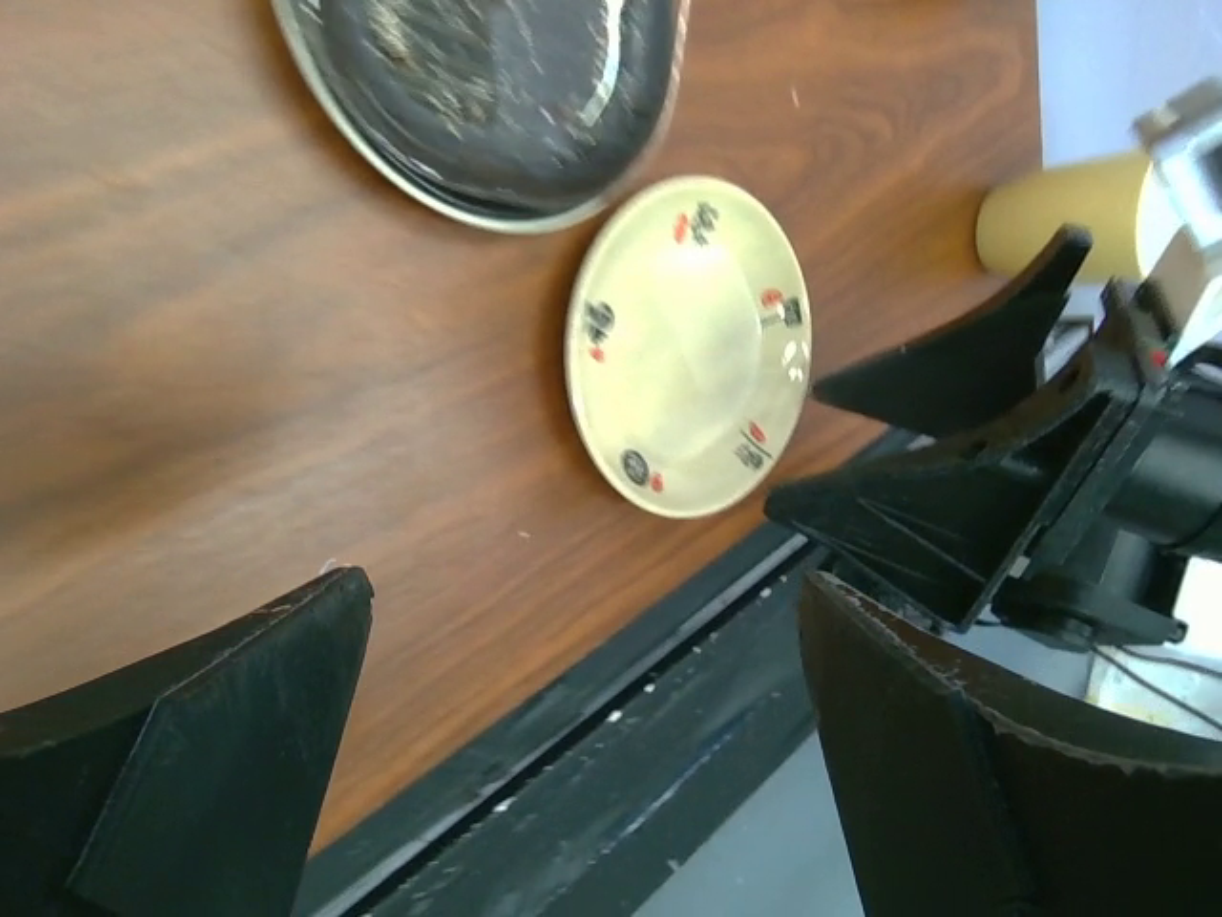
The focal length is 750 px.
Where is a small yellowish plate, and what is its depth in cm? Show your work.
Location: (690, 310)
Opposite edges: (688, 178), (688, 516)
Span in the image = 516 − 178 = 338 px
True span ≈ 15.0 cm
Distance = focal length × true span ÷ span in the image = 750 × 15.0 ÷ 338 = 33.3 cm
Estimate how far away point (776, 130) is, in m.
0.372
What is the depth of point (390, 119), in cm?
23.1
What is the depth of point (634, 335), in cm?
33.1
